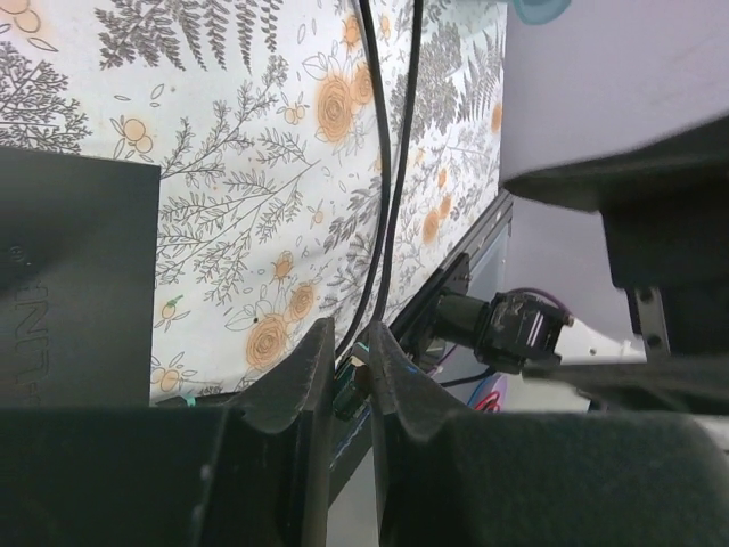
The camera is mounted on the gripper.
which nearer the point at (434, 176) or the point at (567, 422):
The point at (567, 422).
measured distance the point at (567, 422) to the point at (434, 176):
47 cm.
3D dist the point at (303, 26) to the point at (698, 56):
50 cm.
